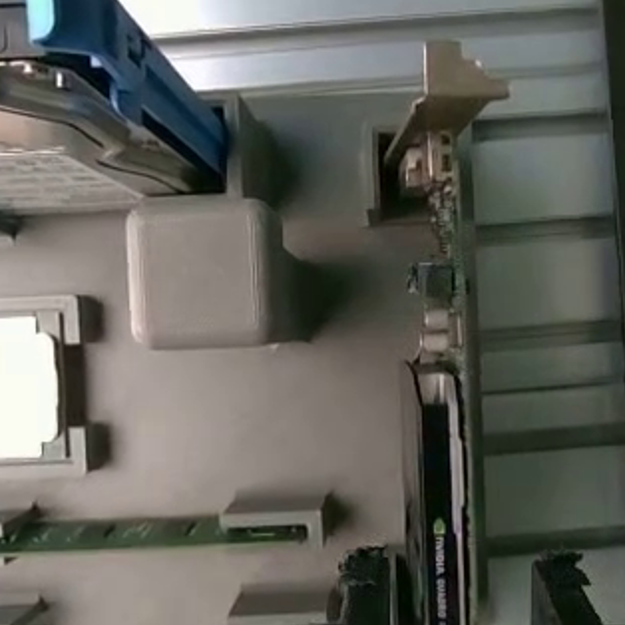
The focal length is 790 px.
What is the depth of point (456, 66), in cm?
17.1
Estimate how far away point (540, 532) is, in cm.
30.2
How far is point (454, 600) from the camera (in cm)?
22.1
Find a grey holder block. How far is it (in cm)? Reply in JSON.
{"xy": [213, 281], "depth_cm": 15.1}
